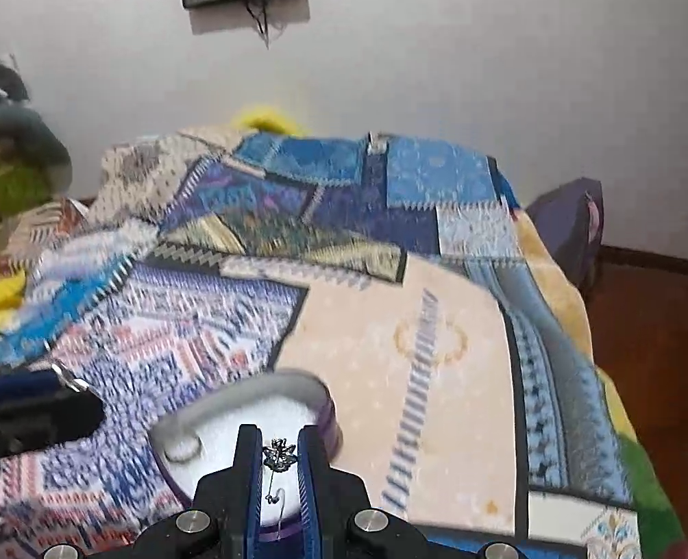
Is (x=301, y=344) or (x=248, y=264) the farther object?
(x=248, y=264)

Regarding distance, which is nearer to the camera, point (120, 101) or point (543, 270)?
point (543, 270)

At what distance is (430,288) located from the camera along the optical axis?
0.37m

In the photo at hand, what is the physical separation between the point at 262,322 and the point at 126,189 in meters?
0.48

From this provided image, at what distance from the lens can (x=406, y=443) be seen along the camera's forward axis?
0.22 meters

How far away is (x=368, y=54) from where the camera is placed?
50.79 inches

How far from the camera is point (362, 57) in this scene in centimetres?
129.6

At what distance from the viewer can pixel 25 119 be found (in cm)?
127.5

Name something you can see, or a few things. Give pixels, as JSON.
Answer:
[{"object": "small silver earring", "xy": [279, 456]}]

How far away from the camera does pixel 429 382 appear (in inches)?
10.30

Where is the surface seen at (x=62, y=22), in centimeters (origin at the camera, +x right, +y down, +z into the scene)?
(-104.5, -109.9, 119.3)

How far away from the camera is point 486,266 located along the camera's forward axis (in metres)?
0.54

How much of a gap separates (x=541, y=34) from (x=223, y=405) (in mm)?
1531

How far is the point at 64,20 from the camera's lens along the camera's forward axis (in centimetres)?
118.9

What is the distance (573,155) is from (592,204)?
276mm

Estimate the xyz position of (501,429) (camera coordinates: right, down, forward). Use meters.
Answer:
(0.094, 0.083, 0.223)

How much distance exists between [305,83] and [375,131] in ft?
0.95

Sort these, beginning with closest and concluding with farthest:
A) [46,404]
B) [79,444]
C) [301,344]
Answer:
1. [46,404]
2. [79,444]
3. [301,344]
